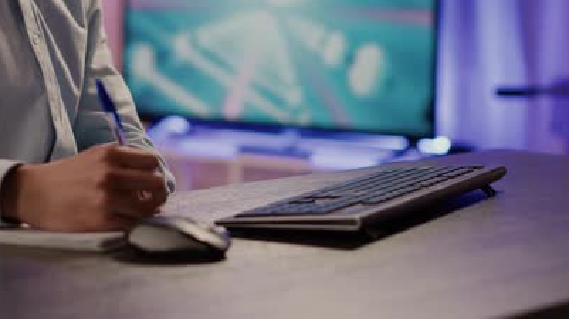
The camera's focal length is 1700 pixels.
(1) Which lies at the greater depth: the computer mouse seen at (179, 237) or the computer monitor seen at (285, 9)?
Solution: the computer monitor
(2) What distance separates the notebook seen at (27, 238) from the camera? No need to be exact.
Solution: 174 centimetres
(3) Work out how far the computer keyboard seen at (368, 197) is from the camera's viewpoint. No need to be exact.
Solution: 187 centimetres
